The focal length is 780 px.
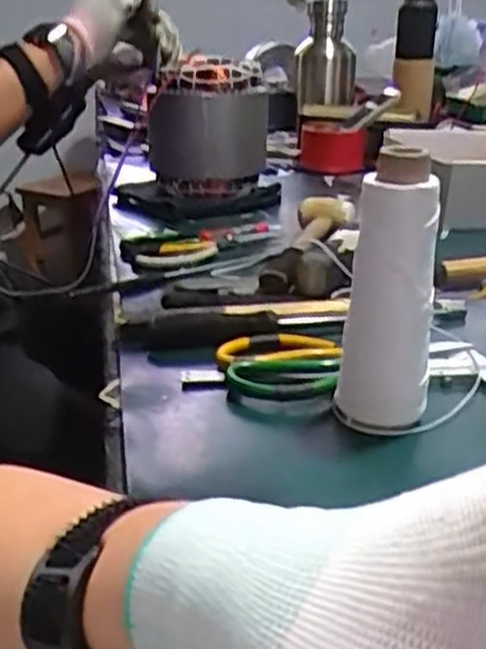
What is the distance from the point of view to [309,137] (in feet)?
4.067

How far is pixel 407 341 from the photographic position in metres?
0.508

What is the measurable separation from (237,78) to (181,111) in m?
0.079

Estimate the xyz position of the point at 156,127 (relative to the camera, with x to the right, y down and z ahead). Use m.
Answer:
(-0.111, -0.250, 1.020)

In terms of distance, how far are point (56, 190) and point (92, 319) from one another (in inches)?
51.74

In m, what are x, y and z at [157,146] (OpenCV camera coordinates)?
(-0.111, -0.229, 1.032)

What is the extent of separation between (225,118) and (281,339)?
479 millimetres

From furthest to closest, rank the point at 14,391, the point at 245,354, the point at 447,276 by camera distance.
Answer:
the point at 14,391 > the point at 447,276 > the point at 245,354

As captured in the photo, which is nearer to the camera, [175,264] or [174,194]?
[175,264]

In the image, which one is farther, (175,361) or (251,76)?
(251,76)

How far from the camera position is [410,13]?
1469 mm

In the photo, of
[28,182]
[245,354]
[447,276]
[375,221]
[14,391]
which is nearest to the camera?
[375,221]

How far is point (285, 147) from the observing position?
1344 mm

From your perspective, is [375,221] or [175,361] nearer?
[375,221]

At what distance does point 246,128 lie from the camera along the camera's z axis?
103.0cm

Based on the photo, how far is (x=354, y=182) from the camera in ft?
3.725

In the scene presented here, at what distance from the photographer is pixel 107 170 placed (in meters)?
1.242

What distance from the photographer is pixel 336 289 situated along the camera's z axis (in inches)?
28.06

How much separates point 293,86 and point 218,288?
98.4cm

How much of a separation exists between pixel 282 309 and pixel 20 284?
58.1 centimetres

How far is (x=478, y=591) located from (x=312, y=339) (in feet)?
1.660

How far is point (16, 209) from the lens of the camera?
8.199ft

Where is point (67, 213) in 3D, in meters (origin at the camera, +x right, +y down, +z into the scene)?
(-0.505, -0.318, 2.265)
